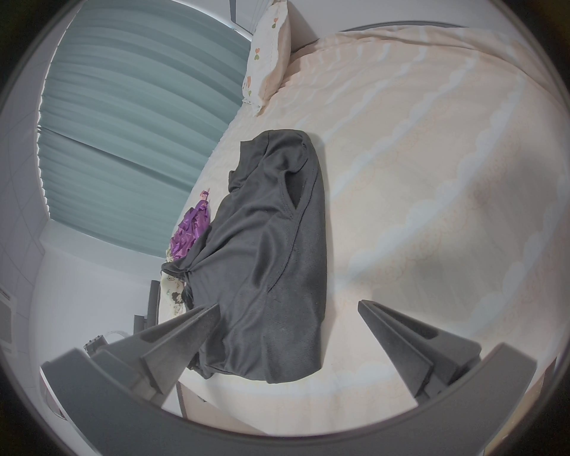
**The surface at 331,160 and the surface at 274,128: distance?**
22.4 centimeters

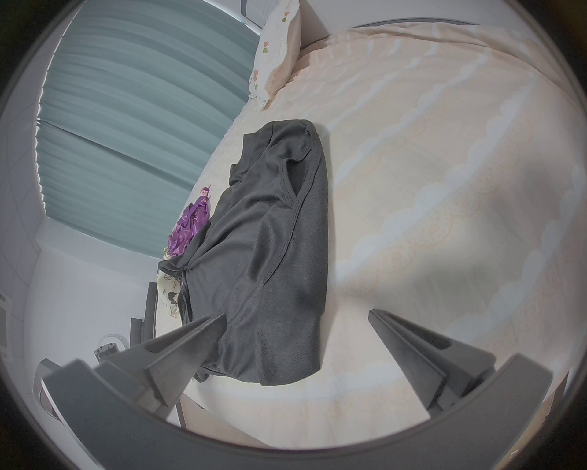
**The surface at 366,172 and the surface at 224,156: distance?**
65.8 centimeters

